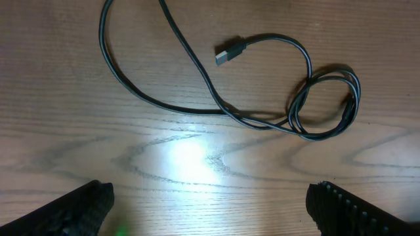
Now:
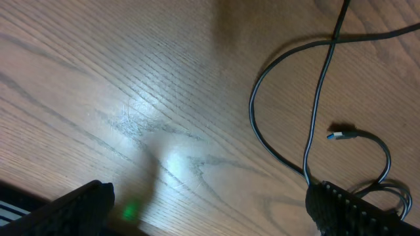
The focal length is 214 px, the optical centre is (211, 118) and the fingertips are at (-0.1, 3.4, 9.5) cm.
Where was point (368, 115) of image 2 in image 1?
[245, 18]
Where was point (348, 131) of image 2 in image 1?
[231, 46]
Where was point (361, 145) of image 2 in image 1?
[261, 51]
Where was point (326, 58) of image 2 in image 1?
out of view
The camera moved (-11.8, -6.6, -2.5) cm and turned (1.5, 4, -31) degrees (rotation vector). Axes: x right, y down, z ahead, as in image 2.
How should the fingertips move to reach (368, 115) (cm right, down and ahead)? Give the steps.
Match in image 1: (245, 18)
Lens distortion: small
Corrected for the turn = (245, 18) rotated by (-1.5, -4, 31) degrees = (274, 53)
Parallax in x = 274 - 368 = -94 px
Pixels from centre = 274 - 211 = 63 px
Depth = (focal length * move right - pixels from centre * move ahead) / parallax = (214 * (-11.8) - 63 * (-2.5)) / (-94) = (-2525.2 - (-157.5)) / (-94) = -2367.7 / (-94) = 25.2 cm
Right of the camera: about 18.7 cm
Down from the camera: about -0.3 cm
Offset = (right, down, depth) - fingertips = (18.7, -0.3, 25.2) - (-0.1, 3.4, 9.5) = (18.8, -3.7, 15.7) cm
Would the fingertips close on that exact spot? no
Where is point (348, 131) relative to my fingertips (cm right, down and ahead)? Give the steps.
Match in image 1: (231, 46)
Lens distortion: small
Corrected for the turn = (231, 46) rotated by (-1.5, -4, 31) degrees = (249, 69)
Parallax in x = 249 - 348 = -99 px
Pixels from centre = 249 - 211 = 38 px
Depth = (focal length * move right - pixels from centre * move ahead) / parallax = (214 * (-11.8) - 38 * (-2.5)) / (-99) = (-2525.2 - (-95)) / (-99) = -2430.2 / (-99) = 24.5 cm
Right of the camera: about 15.8 cm
Down from the camera: about 1.5 cm
Offset = (right, down, depth) - fingertips = (15.8, 1.5, 24.5) - (-0.1, 3.4, 9.5) = (15.9, -1.9, 15.0) cm
Would the fingertips close on that exact spot? no
